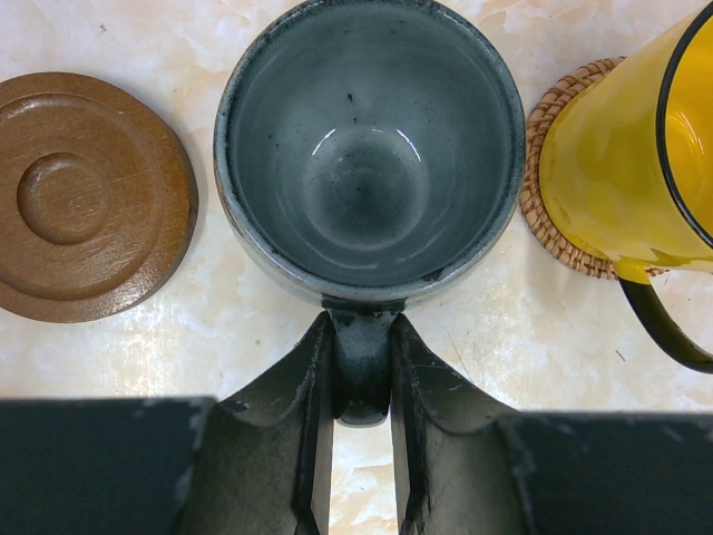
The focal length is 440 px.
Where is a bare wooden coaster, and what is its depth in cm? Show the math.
Pixel: (78, 195)
Edges: (99, 79), (99, 318)
Size in the image = 318 - 79 = 239 px
Actual size: about 10.5 cm
Distance from the camera = focal length * actual size / size in the image = 440 * 10.5 / 239 = 19.3 cm
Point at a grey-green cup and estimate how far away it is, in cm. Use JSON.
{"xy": [368, 145], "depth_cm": 13.5}
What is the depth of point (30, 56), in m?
0.195
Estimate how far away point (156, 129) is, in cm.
19.0
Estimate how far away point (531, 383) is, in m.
0.215
